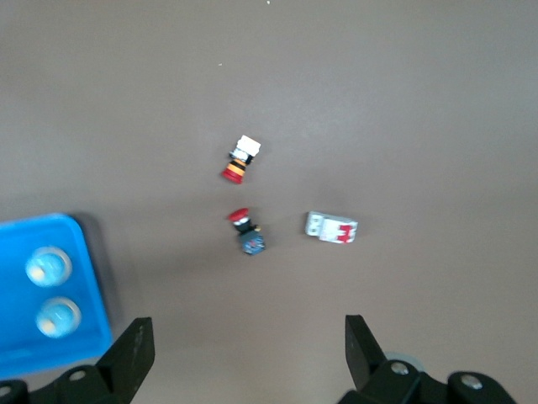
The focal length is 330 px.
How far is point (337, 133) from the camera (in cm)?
56.9
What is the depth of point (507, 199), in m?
0.601
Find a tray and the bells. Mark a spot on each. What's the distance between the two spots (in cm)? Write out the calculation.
Tray: pixel (90, 285), depth: about 55.0 cm
Bells: pixel (47, 266), depth: about 53.3 cm
Gap across the image: about 7.2 cm
Depth gap = 55.0 - 53.3 = 1.7 cm
Straight-line distance = sqrt(gap across the image^2 + depth gap^2) = sqrt(7.2^2 + 1.7^2) = 7.4 cm
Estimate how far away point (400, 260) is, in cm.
60.8
